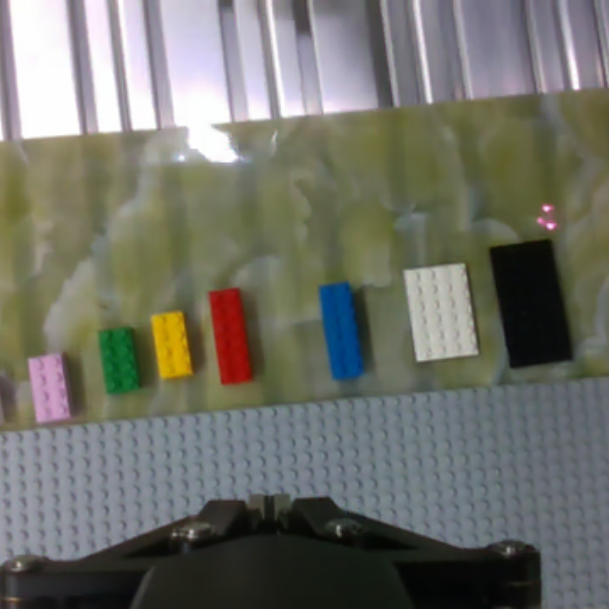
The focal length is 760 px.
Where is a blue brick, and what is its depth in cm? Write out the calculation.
Location: (337, 301)
Opposite edges: (333, 285), (348, 377)
Apparent size = √((348 - 333)² + (377 - 285)²) = 93 px
Real size ≈ 4.8 cm
Depth = focal length · real size / apparent size = 760 · 4.8 / 93 = 39.2 cm
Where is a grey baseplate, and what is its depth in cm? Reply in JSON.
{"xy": [479, 466], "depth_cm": 39.3}
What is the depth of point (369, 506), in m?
0.389
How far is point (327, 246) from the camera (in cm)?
40.3
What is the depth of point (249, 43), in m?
0.415
